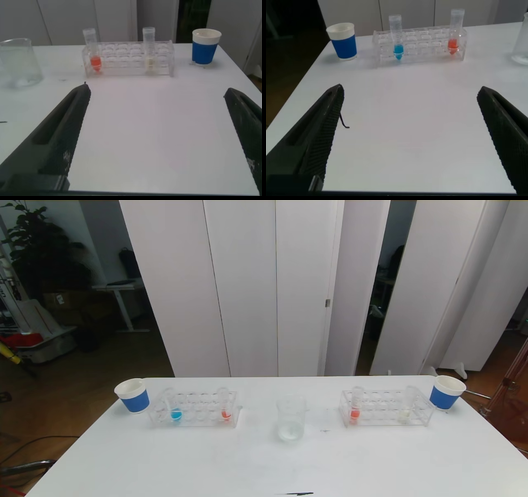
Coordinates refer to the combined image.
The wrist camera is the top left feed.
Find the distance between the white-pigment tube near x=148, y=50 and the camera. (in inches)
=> 18
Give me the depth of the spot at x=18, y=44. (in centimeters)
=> 46
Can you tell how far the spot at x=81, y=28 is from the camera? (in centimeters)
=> 138
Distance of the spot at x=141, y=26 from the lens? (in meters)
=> 1.31
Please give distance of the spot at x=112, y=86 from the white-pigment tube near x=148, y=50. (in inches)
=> 5
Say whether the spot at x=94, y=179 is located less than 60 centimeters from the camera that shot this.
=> Yes
